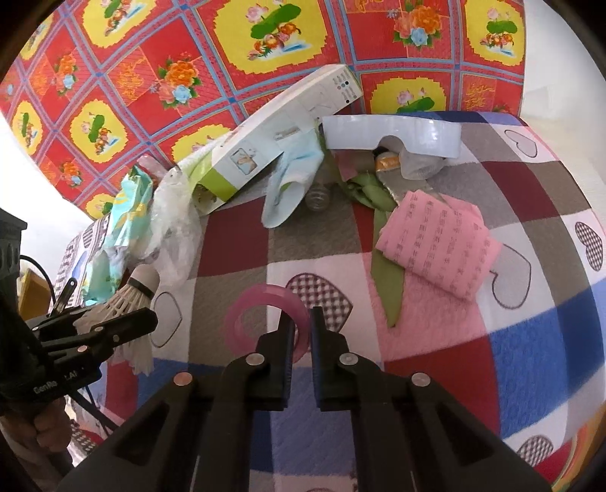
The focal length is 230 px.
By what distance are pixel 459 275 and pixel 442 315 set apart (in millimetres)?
28

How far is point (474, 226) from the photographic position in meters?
0.12

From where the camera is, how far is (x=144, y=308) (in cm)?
13.7

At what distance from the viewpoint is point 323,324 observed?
102 millimetres

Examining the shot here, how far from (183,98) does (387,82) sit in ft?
0.83

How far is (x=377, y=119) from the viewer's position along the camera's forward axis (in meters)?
0.15

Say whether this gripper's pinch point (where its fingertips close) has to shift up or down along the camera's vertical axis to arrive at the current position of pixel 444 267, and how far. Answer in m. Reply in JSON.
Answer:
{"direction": "up", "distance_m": 0.028}

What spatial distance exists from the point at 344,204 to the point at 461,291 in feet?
0.38

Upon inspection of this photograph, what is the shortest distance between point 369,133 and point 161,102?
26.2 centimetres

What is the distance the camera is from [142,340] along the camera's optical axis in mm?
141

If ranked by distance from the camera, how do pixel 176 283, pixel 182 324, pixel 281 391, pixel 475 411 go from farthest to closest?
pixel 176 283
pixel 182 324
pixel 475 411
pixel 281 391

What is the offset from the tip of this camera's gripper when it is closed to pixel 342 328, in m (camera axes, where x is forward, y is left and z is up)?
(0.014, -0.024, -0.011)

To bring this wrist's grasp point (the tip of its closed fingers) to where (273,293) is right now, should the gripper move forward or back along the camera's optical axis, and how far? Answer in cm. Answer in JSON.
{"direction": "back", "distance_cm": 1.8}

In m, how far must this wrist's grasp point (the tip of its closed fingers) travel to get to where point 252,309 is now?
0.05

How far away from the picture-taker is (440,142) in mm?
139

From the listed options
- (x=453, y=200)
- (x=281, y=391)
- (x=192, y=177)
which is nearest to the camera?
(x=281, y=391)

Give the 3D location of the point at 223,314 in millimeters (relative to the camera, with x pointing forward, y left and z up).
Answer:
(172, 63, -48)

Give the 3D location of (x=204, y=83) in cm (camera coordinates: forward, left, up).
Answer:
(20.6, 11.9, 20.5)

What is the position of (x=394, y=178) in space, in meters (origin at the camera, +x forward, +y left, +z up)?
(0.176, -0.076, 0.063)

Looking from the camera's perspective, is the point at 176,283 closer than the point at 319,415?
No

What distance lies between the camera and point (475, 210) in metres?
0.13

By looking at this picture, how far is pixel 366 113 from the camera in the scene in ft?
0.84

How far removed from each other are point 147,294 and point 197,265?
6.4 centimetres

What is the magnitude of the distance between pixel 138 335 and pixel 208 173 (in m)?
0.16

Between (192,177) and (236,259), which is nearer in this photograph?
(236,259)

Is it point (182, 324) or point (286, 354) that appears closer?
point (286, 354)

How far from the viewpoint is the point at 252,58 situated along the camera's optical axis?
187mm
